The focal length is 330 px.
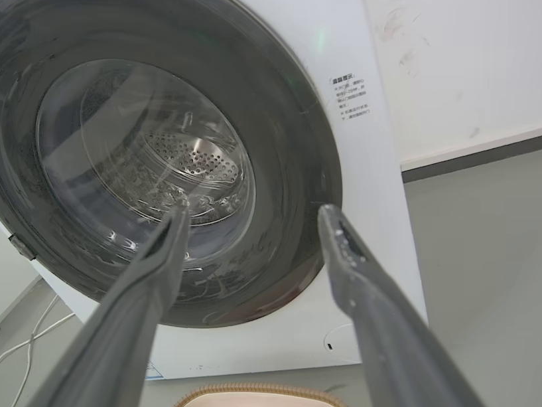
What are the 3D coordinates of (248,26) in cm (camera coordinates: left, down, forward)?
(2.0, -15.1, 27.6)

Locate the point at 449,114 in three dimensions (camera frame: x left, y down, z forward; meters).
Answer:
(-0.485, -0.243, 0.919)

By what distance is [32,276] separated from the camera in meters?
1.258

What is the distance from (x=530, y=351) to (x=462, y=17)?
722 mm

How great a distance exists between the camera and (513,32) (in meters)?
0.790

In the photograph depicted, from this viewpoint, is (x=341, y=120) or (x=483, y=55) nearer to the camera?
(x=341, y=120)

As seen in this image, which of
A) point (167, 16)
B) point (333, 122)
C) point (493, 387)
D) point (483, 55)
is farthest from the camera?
point (483, 55)

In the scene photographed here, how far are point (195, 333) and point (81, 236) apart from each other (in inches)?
10.77

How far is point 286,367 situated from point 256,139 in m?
0.477

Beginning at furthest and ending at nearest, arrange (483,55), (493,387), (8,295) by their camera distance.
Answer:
(8,295), (483,55), (493,387)

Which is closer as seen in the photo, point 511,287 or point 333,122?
point 333,122

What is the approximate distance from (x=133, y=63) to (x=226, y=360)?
0.554m

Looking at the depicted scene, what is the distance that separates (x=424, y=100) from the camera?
0.906 metres

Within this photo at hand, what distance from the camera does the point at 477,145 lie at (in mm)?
959

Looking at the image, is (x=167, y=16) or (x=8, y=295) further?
(x=8, y=295)

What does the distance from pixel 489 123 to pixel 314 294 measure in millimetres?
757

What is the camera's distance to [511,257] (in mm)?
707

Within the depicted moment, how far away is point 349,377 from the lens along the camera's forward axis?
2.021 feet

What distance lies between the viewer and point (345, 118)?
361mm

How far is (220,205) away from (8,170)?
0.961ft

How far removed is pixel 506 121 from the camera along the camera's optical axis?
91.0 centimetres

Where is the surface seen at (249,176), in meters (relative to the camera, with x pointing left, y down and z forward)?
(0.028, -0.034, 0.402)

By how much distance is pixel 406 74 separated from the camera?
2.876 feet
